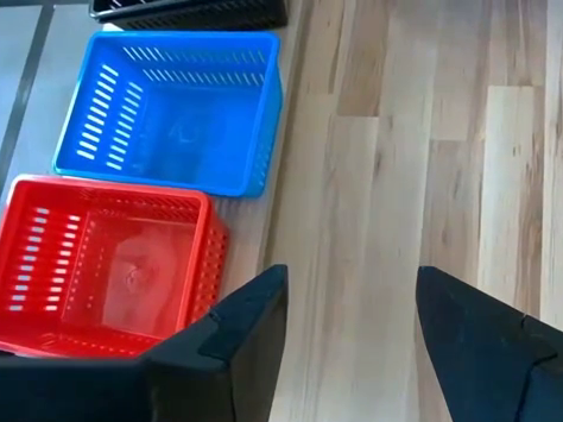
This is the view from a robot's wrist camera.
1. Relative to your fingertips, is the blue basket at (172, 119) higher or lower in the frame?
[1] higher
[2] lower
1
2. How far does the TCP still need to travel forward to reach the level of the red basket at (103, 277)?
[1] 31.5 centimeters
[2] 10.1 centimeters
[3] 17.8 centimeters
3
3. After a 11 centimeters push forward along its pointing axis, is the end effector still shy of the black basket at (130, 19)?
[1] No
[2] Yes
2
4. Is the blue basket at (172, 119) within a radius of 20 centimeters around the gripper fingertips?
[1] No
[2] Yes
1
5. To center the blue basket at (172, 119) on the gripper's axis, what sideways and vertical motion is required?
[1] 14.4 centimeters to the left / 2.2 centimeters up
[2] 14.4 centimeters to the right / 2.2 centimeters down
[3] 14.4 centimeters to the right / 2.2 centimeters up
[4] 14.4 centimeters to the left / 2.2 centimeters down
1
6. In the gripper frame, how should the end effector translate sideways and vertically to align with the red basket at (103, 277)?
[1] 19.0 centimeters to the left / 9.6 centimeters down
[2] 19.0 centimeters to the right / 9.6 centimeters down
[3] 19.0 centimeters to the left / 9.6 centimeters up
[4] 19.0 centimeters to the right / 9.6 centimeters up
1
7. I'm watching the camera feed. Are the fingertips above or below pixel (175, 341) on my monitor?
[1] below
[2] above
2
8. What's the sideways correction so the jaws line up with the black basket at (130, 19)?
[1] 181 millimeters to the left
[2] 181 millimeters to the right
1
